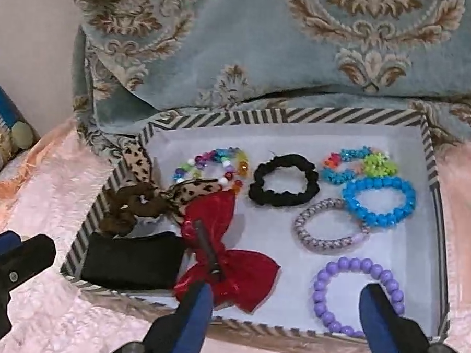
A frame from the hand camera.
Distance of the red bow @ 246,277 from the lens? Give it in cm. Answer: Roughly 24.2cm from the viewpoint.
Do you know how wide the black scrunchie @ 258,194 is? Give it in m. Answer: Somewhere near 0.062m.
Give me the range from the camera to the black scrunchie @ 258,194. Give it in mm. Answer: Its depth is about 301mm.
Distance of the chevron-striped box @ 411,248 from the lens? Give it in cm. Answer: I'd say 24.1cm.
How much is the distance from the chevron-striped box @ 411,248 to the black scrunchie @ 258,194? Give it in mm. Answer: Roughly 147mm.
